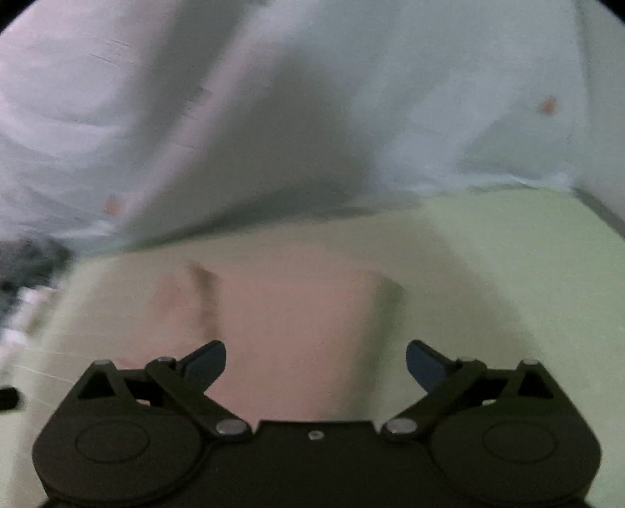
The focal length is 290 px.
Compare the depth of the spot at (x=512, y=152) and the spot at (x=151, y=104); which is closer to the camera?
The spot at (x=151, y=104).

Depth check: is the spot at (x=501, y=81) in front of the spot at (x=384, y=321) from the camera's point of view?
No.

Between the spot at (x=391, y=210) and the spot at (x=501, y=81), how far is it?
~28.9 cm.

how far is the spot at (x=151, y=104) from the spot at (x=322, y=359) in real life
~42.4 cm.

Does the spot at (x=391, y=210) or the spot at (x=322, y=359) sit farther from the camera?
The spot at (x=391, y=210).

Has the spot at (x=115, y=163) got more than 20 cm of space between it and the camera?
Yes.

